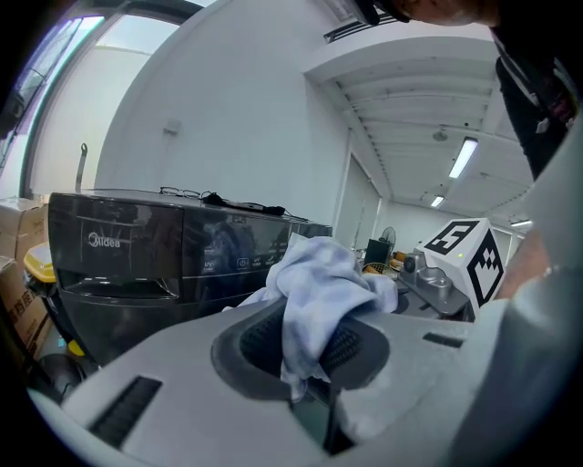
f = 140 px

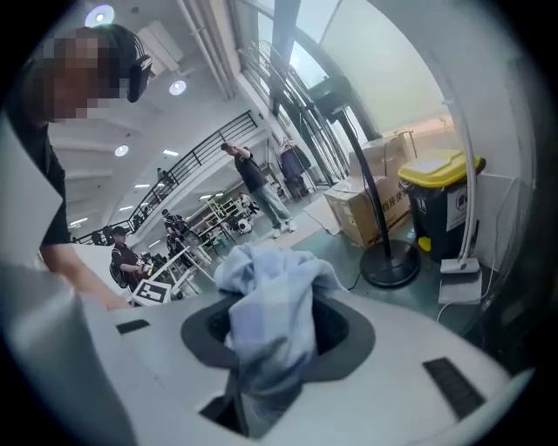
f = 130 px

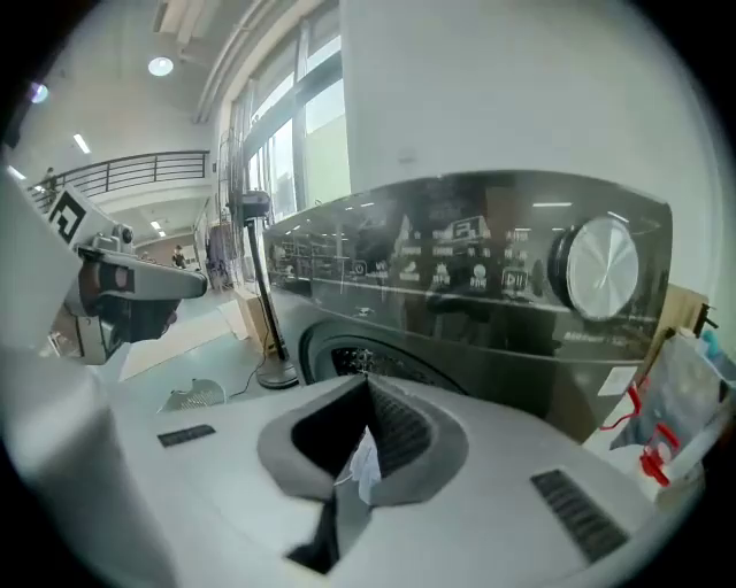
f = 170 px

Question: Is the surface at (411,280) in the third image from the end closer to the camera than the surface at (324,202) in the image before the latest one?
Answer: Yes

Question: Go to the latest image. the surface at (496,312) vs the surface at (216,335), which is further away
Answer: The surface at (216,335)

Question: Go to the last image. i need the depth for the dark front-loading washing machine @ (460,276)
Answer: Around 0.13 meters

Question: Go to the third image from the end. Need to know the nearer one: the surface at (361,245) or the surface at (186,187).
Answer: The surface at (186,187)

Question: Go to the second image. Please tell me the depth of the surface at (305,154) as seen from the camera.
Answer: Around 3.02 meters

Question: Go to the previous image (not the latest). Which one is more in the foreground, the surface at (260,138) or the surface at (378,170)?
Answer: The surface at (378,170)

